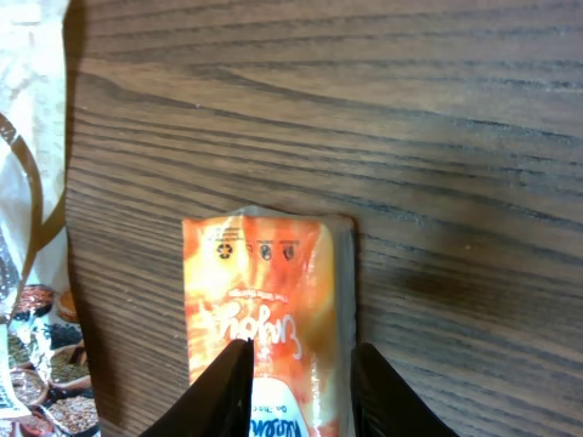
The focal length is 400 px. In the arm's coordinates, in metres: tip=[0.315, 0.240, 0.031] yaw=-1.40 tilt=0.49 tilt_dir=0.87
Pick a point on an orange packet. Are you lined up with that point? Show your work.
Orange packet: at (269, 260)
Going straight down, the gripper lands at: (322, 339)
Gap right in the image ≈ -0.015 m
Gap up in the image ≈ 0.022 m
Image right, in the arm's axes = (cos(yaw), sin(yaw)) = (cos(-1.40), sin(-1.40)) = (0.170, -0.985)
Image up, in the arm's axes = (-sin(yaw), cos(yaw)) = (0.985, 0.170)
Move = gap right × image right + gap up × image up = -0.015 × (0.170, -0.985) + 0.022 × (0.985, 0.170) = (0.019, 0.019) m
Goal = tip + move = (0.315, 0.240) + (0.019, 0.019) = (0.334, 0.259) m
Length of the move = √(0.019² + 0.019²) = 0.027 m
Lined up (within 0.02 m)? 0.027 ≥ 0.02, so no
